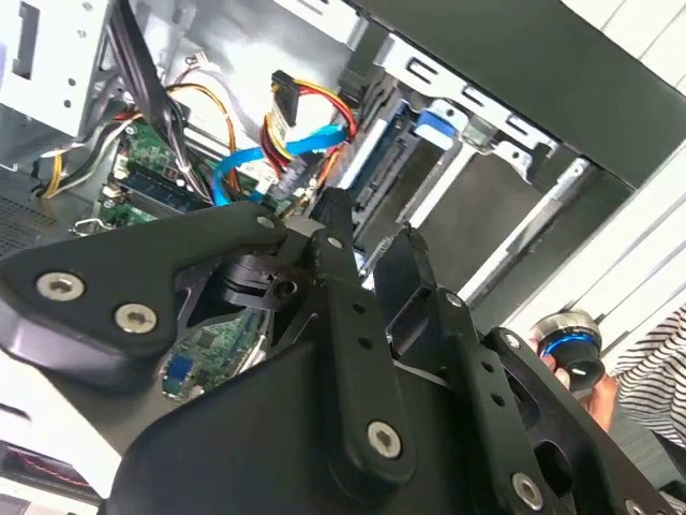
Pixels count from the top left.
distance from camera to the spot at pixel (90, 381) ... 2.5 in
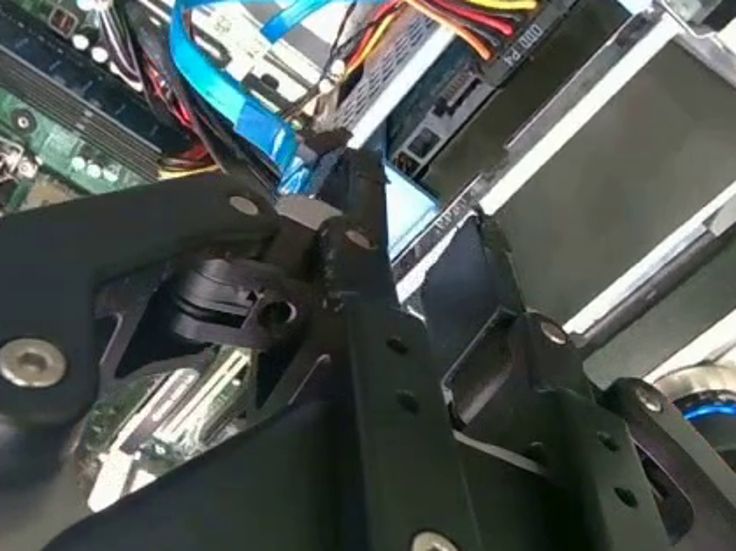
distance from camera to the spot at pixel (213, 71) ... 6.1 in
